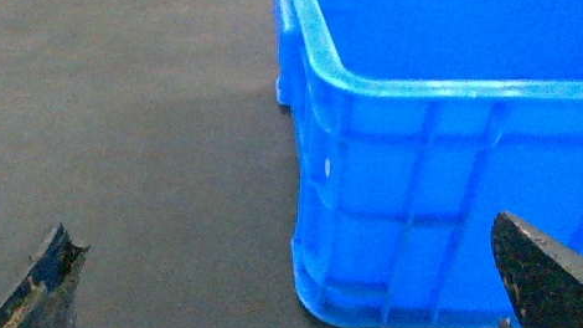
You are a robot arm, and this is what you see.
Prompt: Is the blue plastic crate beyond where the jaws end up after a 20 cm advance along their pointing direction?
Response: No

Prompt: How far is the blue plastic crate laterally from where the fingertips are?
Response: Close to 10.2 cm right.

